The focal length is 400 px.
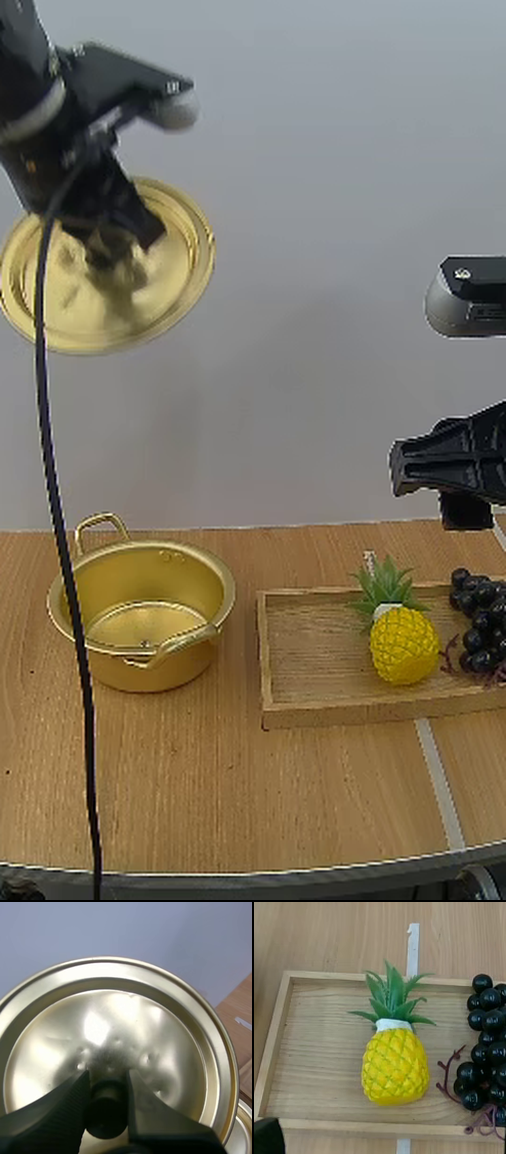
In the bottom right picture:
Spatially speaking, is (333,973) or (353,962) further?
(353,962)

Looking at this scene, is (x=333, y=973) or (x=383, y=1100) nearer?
(x=383, y=1100)

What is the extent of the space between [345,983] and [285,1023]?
2.84 inches

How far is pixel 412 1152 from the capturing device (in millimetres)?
355

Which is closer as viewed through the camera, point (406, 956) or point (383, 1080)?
point (383, 1080)

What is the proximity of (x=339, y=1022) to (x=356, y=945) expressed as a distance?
0.344 ft

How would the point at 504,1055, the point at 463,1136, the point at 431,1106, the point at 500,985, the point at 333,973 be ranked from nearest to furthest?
the point at 504,1055 < the point at 463,1136 < the point at 431,1106 < the point at 500,985 < the point at 333,973

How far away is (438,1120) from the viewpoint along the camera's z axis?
14.03 inches

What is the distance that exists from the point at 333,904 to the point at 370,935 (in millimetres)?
66

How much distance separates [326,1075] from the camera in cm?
38.5

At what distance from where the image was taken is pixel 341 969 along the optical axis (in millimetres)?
450

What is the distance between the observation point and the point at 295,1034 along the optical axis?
0.408 metres

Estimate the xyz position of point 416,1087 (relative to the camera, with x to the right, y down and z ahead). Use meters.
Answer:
(0.030, 0.049, 0.323)

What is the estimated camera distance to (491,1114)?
336mm

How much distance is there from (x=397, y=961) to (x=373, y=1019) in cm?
11.1

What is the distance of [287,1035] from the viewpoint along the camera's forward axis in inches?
16.06

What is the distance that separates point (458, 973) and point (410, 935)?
7.6cm

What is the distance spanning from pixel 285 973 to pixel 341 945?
0.077 m

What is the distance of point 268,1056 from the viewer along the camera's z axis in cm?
38.3

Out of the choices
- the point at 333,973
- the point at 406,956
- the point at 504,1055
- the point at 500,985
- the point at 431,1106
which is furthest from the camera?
the point at 406,956

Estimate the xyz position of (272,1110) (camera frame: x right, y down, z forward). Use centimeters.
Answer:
(-9.5, 7.4, 37.5)

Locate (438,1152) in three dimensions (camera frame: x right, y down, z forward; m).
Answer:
(0.052, 0.112, 0.352)

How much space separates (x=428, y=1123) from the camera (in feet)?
1.169
